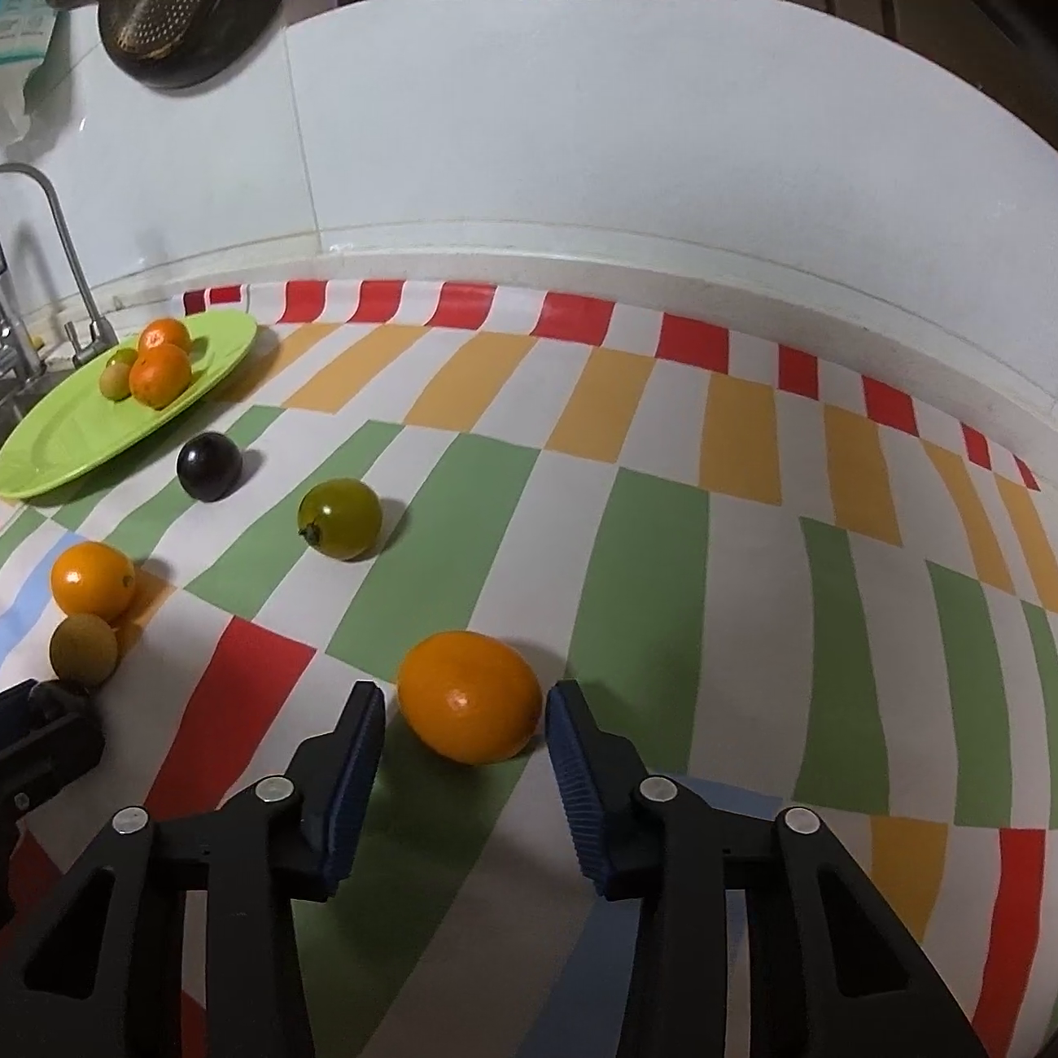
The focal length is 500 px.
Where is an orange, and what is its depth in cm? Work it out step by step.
Location: (468, 696)
Edges: (401, 663), (534, 730)
Apparent size = sqrt((534 - 401)**2 + (730 - 663)**2) = 149 px
Physical size ~ 3.4 cm
Distance = focal length * physical size / apparent size = 500 * 3.4 / 149 = 11.4 cm
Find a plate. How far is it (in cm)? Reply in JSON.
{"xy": [75, 431], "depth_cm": 26.3}
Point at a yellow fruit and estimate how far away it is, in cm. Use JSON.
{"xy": [84, 644], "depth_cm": 12.9}
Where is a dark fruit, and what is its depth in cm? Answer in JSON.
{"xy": [211, 465], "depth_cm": 18.8}
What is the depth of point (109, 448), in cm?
20.7
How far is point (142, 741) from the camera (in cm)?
12.5
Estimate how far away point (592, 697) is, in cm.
13.0
